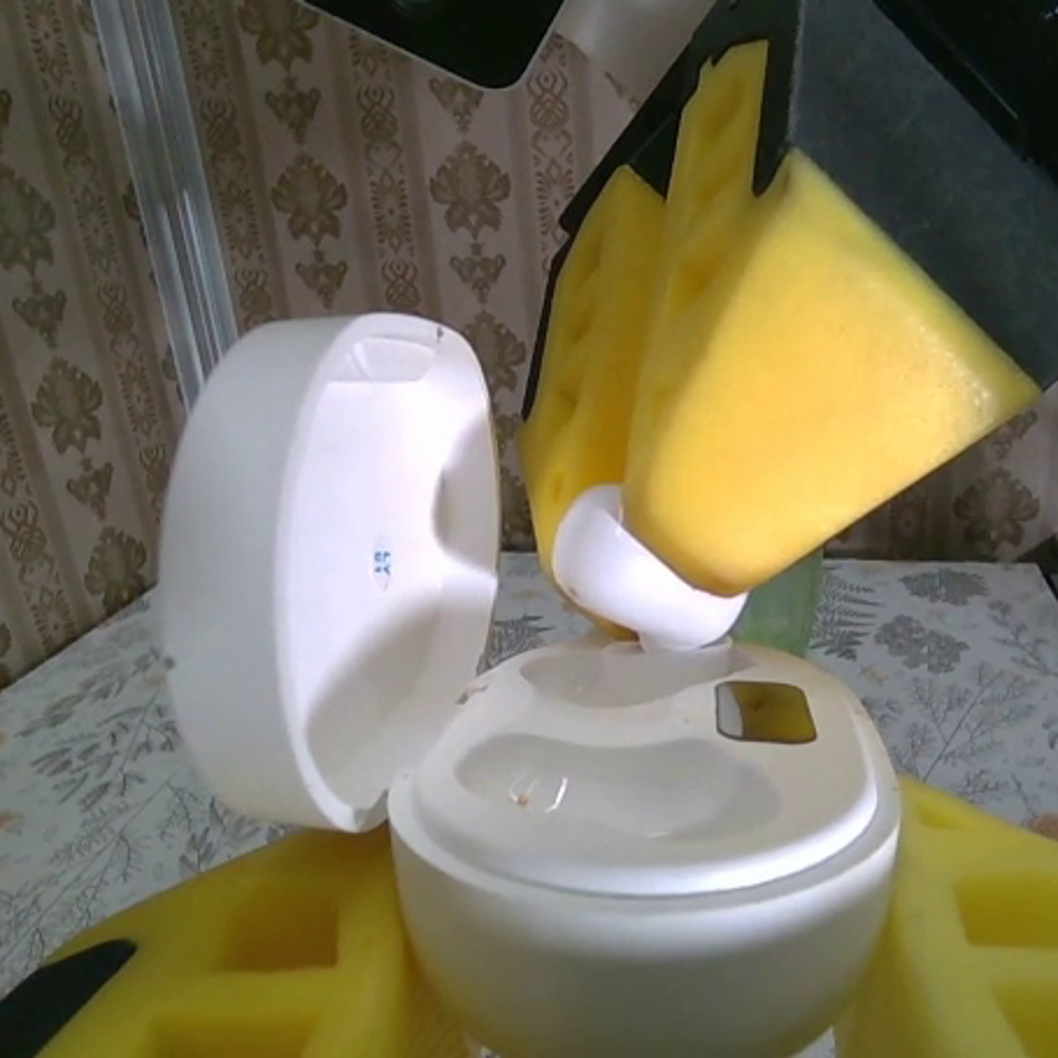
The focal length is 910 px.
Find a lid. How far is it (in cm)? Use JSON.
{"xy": [329, 545], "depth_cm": 7.0}
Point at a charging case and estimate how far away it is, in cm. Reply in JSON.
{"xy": [647, 838], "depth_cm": 5.8}
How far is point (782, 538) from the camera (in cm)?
8.7
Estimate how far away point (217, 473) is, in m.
0.054
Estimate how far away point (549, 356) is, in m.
0.127
